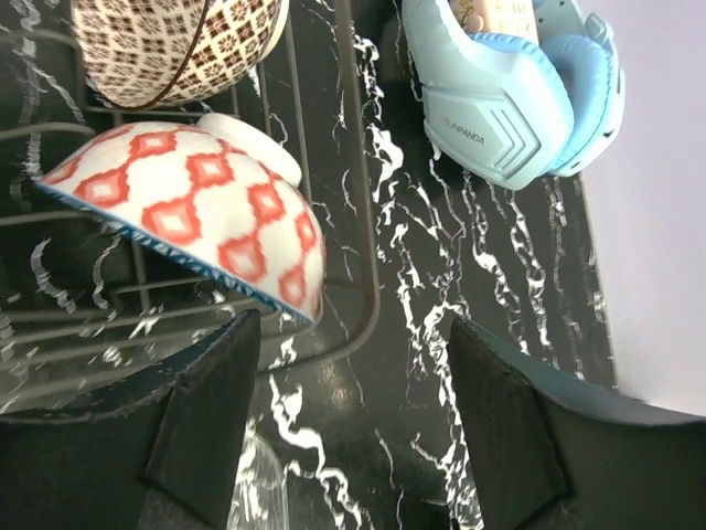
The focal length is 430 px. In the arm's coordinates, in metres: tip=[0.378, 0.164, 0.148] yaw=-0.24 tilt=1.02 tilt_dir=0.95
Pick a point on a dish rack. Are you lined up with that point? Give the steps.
Dish rack: pixel (60, 352)
Going straight down, the gripper lands at: (237, 309)
Gap right in the picture ≈ -0.093 m
Gap up in the picture ≈ -0.021 m
Picture right, in the arm's axes = (cos(yaw), sin(yaw)) = (cos(-0.24), sin(-0.24)) = (0.971, -0.238)
Picture up, in the arm's axes = (-sin(yaw), cos(yaw)) = (0.238, 0.971)
Move = gap right · picture right + gap up · picture up = -0.093 · (0.971, -0.238) + (-0.021) · (0.238, 0.971) = (-0.095, 0.002) m
Goal = tip + move = (0.378, 0.164) + (-0.095, 0.002) = (0.283, 0.166) m
Length of the move = √((-0.095)² + 0.002²) = 0.095 m
Lined up (within 0.02 m)? 0.095 ≥ 0.02, so no
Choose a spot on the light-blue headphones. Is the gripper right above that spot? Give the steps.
Light-blue headphones: pixel (503, 115)
Going straight down, the gripper lands at: (237, 309)
Gap right in the picture ≈ 0.157 m
Gap up in the picture ≈ 0.128 m
Picture right, in the arm's axes = (cos(yaw), sin(yaw)) = (cos(-0.24), sin(-0.24)) = (0.971, -0.238)
Picture up, in the arm's axes = (-sin(yaw), cos(yaw)) = (0.238, 0.971)
Move = gap right · picture right + gap up · picture up = 0.157 · (0.971, -0.238) + 0.128 · (0.238, 0.971) = (0.183, 0.087) m
Goal = tip + move = (0.378, 0.164) + (0.183, 0.087) = (0.561, 0.251) m
Length of the move = √(0.183² + 0.087²) = 0.203 m
Lined up (within 0.02 m)? 0.203 ≥ 0.02, so no
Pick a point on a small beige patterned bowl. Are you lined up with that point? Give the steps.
Small beige patterned bowl: pixel (152, 52)
Going straight down, the gripper lands at: (237, 309)
Gap right in the picture ≈ -0.058 m
Gap up in the picture ≈ 0.115 m
Picture right, in the arm's axes = (cos(yaw), sin(yaw)) = (cos(-0.24), sin(-0.24)) = (0.971, -0.238)
Picture up, in the arm's axes = (-sin(yaw), cos(yaw)) = (0.238, 0.971)
Move = gap right · picture right + gap up · picture up = -0.058 · (0.971, -0.238) + 0.115 · (0.238, 0.971) = (-0.029, 0.125) m
Goal = tip + move = (0.378, 0.164) + (-0.029, 0.125) = (0.349, 0.289) m
Length of the move = √((-0.029)² + 0.125²) = 0.128 m
Lined up (within 0.02 m)? 0.128 ≥ 0.02, so no
